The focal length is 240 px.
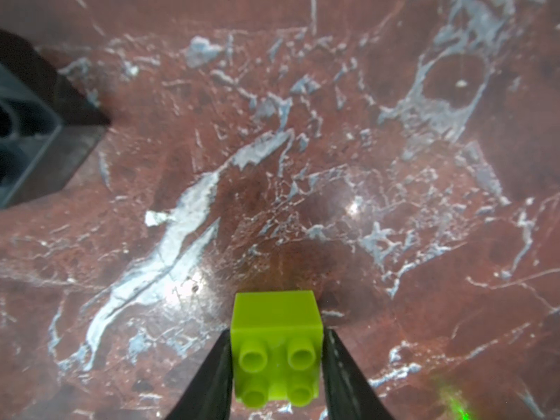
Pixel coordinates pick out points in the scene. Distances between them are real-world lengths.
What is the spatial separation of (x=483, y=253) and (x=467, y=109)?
5.6cm

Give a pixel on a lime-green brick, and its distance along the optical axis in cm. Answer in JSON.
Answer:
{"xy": [276, 315], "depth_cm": 8.5}

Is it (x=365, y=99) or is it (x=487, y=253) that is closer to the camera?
(x=365, y=99)

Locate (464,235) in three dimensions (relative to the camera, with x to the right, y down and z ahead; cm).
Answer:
(7.5, 1.0, 9.6)

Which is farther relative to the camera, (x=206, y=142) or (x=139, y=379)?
(x=139, y=379)

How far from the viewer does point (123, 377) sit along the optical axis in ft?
0.352

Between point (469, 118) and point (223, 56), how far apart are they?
0.281ft

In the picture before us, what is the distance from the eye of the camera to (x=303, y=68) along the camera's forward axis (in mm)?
75

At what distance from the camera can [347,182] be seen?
8.7cm

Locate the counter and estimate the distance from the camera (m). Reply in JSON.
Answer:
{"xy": [420, 182], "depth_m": 0.088}

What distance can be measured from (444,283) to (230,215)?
0.312 ft

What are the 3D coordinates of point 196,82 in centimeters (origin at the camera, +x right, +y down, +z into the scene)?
(-2.6, -3.8, 7.4)

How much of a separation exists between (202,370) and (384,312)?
7.8 cm

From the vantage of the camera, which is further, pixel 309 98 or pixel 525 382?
pixel 525 382

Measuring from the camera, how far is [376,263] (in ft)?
0.320

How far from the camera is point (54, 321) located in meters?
0.096

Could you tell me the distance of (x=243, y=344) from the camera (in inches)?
3.15

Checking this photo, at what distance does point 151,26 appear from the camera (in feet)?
0.225

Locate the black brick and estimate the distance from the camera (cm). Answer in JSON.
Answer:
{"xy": [1, 119], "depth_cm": 5.8}

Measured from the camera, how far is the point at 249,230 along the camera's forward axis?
0.090m
